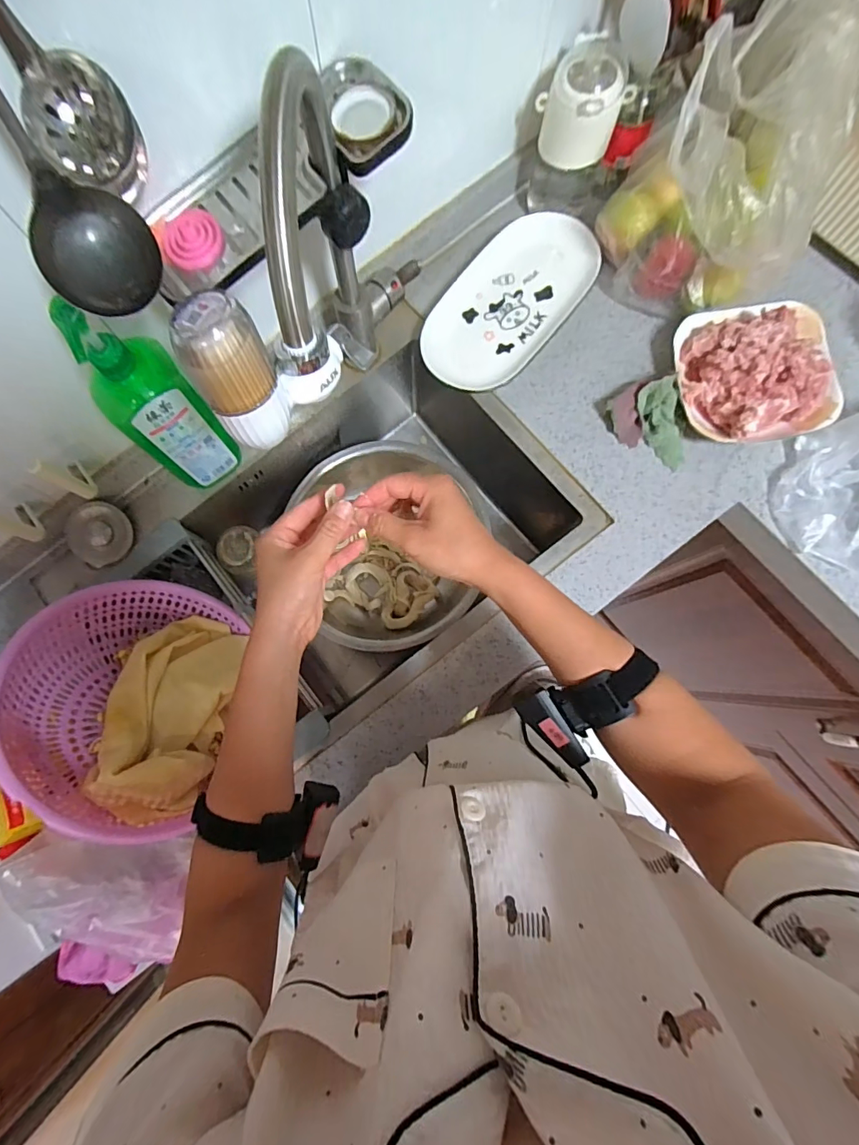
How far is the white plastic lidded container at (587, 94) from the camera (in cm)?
55.5
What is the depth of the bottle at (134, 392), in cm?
51.5
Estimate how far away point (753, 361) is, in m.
0.523
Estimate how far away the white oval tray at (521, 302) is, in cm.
63.3
